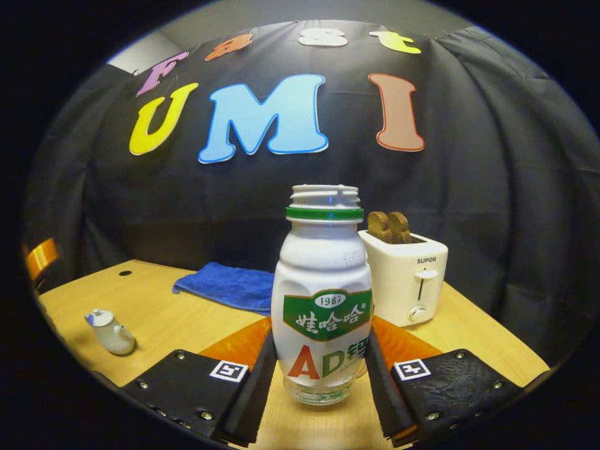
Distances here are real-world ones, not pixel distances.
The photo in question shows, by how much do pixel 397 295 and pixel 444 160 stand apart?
1.471ft

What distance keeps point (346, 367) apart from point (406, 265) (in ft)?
0.65

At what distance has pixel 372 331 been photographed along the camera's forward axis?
10.6 centimetres

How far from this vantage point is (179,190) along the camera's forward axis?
1.753 feet

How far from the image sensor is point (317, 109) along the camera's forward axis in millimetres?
448

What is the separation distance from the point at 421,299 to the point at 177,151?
753mm

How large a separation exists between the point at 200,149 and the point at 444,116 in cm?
73.4

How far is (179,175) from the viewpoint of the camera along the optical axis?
0.53 meters

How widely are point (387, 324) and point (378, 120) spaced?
529 mm

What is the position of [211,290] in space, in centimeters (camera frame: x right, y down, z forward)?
(-20.9, 16.9, 41.2)

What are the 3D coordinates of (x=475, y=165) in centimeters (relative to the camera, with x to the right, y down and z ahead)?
(48.3, -19.6, 37.6)

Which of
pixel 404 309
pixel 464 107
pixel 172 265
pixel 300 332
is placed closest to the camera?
pixel 300 332

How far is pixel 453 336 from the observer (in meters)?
0.21

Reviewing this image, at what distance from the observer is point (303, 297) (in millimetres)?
87

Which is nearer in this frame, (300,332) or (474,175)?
(300,332)

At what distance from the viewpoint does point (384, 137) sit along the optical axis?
17.34 inches

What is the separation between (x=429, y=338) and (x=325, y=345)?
0.930 feet

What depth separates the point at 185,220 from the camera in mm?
551

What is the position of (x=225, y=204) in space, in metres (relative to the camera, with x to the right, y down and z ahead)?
(-0.204, -0.063, 0.520)

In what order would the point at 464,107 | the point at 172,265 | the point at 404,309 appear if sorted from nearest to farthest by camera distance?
the point at 404,309 → the point at 464,107 → the point at 172,265

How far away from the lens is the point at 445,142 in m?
0.41

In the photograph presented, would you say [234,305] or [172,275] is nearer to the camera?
[234,305]

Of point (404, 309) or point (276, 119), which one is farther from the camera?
point (276, 119)
